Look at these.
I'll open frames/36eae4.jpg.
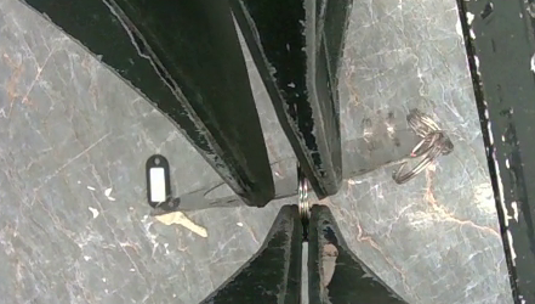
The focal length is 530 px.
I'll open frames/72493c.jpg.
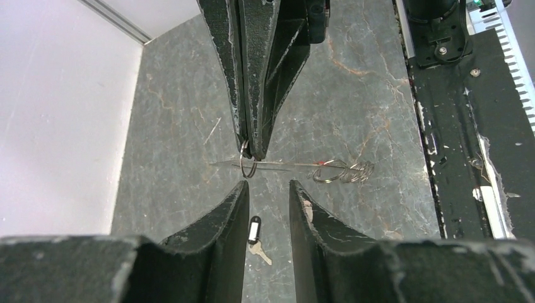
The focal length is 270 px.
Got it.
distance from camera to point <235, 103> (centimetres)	13.5
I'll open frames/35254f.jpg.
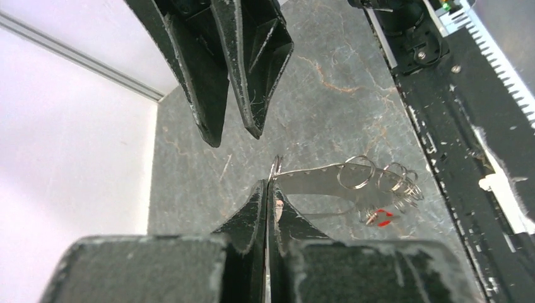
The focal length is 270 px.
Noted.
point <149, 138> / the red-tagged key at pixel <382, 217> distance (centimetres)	77.2
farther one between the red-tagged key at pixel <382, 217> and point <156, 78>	point <156, 78>
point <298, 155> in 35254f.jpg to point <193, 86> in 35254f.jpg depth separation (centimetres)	34.2
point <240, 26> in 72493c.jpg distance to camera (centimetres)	12.4
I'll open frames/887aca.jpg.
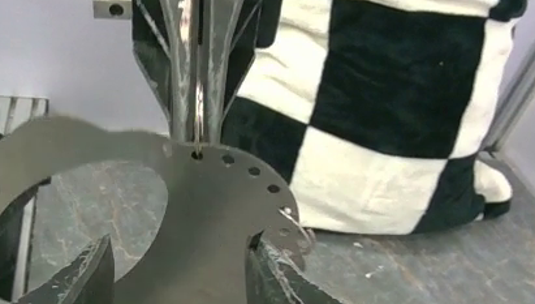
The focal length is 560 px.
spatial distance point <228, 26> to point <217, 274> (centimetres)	8.1
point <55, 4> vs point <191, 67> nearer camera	point <191, 67>
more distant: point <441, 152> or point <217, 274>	point <441, 152>
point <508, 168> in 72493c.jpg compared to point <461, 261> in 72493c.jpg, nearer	point <461, 261> in 72493c.jpg
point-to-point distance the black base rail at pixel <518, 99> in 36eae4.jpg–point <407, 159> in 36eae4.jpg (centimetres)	9.7
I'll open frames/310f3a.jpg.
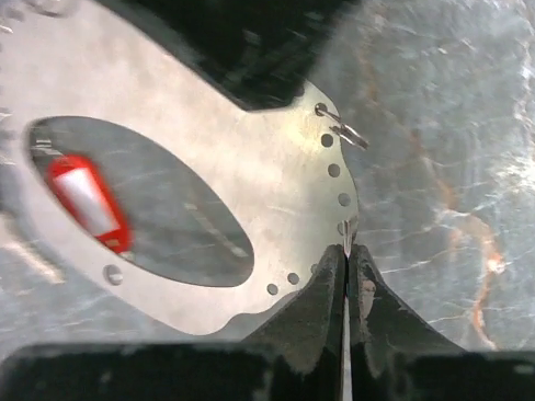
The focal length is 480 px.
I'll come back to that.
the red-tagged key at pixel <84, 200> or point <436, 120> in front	point <436, 120>
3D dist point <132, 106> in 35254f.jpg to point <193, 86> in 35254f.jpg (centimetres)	84.0
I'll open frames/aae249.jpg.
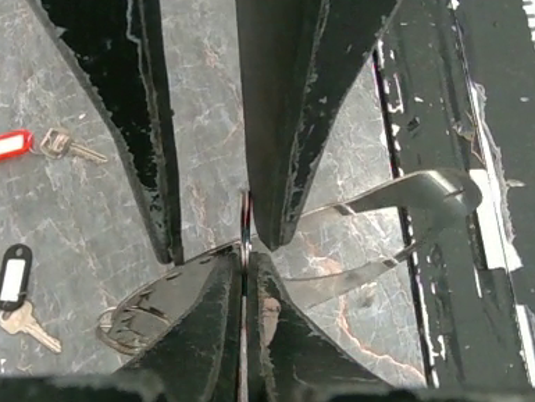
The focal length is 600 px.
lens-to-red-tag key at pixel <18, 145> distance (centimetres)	44.7
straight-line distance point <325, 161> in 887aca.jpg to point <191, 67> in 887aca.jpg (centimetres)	45.9
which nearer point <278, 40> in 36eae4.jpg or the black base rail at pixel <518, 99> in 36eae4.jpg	point <278, 40> in 36eae4.jpg
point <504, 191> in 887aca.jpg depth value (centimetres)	79.3
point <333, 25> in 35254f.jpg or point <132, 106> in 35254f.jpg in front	point <333, 25> in 35254f.jpg
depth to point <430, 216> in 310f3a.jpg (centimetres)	17.4
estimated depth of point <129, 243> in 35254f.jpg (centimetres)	3.4
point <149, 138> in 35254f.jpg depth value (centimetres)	90.0
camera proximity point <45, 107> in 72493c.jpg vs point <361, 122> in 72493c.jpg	point <361, 122> in 72493c.jpg
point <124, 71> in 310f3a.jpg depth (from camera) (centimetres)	20.0
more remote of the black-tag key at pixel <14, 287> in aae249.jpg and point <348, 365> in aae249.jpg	black-tag key at pixel <14, 287> in aae249.jpg
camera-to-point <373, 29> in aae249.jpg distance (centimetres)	8.6
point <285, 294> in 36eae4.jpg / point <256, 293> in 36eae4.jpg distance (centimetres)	0.5
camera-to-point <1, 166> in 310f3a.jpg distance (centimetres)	24.0
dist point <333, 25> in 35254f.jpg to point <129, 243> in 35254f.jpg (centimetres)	61.0
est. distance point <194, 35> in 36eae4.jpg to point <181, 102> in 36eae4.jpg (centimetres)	1.6
